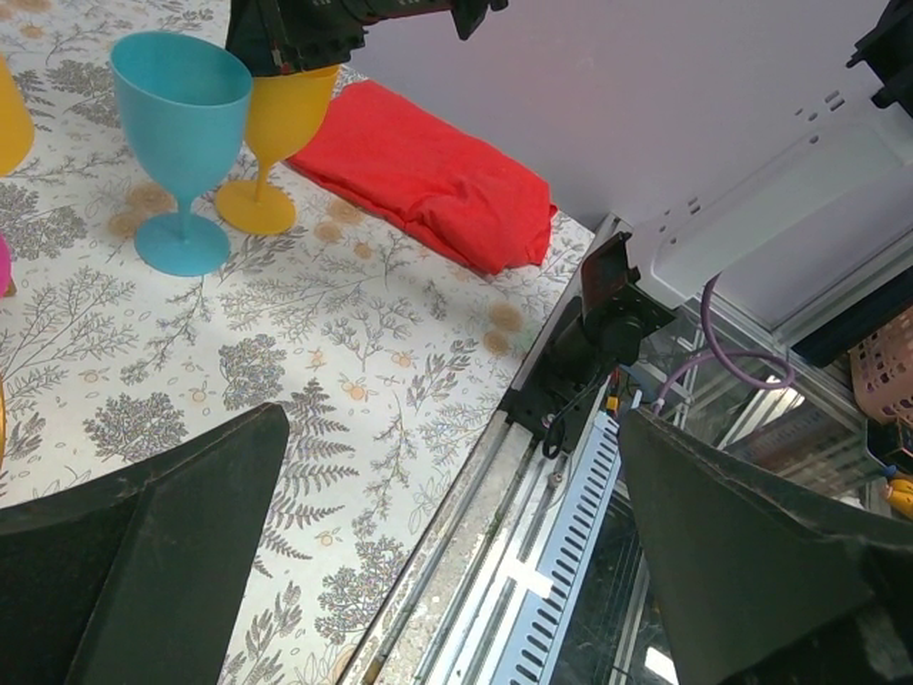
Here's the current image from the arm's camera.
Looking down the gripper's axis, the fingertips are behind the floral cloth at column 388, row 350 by twenty-four centimetres.
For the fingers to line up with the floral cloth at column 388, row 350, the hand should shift six centimetres to the left.
